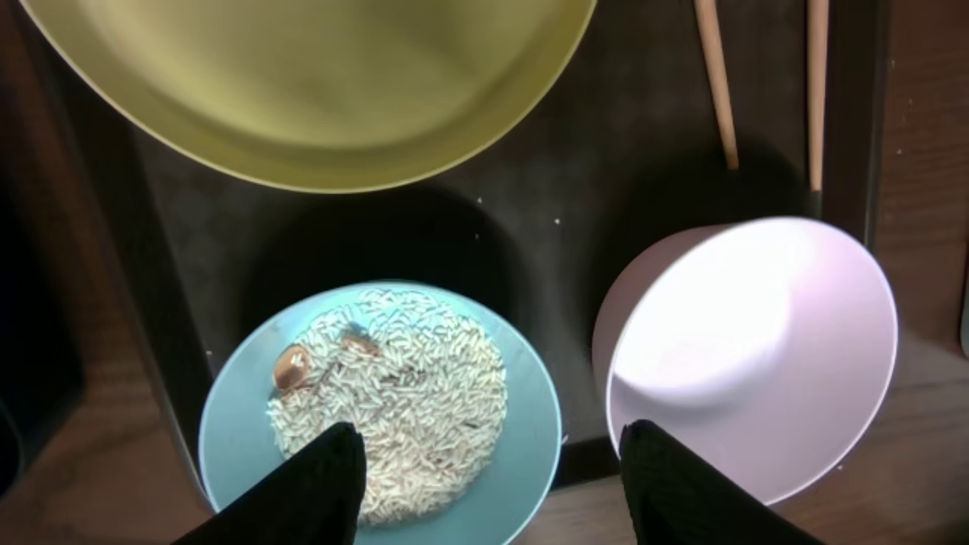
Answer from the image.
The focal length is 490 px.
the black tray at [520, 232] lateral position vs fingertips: 1.3 centimetres to the right
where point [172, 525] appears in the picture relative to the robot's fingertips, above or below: below
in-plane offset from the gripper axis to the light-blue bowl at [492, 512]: 0.3 centimetres to the right, 9.5 centimetres down
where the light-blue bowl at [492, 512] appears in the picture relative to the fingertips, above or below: below
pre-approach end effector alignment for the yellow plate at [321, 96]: 5.9 centimetres to the left, 5.2 centimetres up
